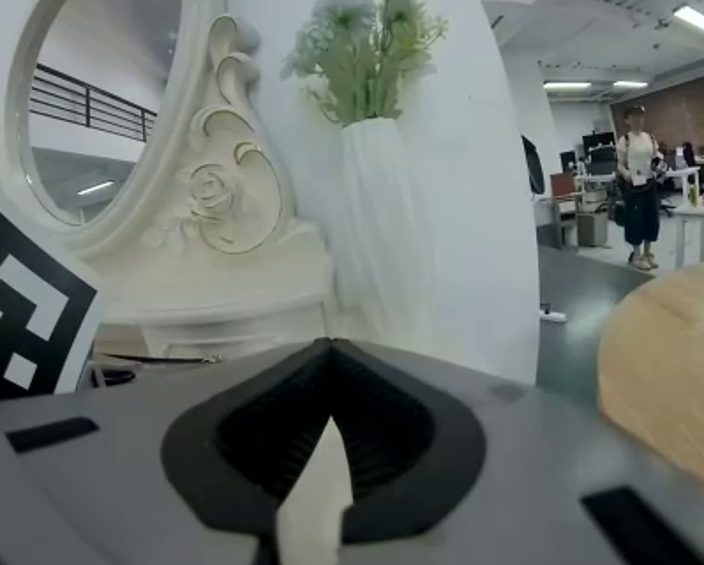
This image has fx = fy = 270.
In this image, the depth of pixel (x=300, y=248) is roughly 12.4 inches.
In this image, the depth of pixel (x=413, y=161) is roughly 12.6 inches.
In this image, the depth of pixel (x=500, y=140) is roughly 12.5 inches.
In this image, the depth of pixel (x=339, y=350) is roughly 4.2 inches.
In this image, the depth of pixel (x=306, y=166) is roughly 12.4 inches.
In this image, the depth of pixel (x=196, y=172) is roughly 10.5 inches.
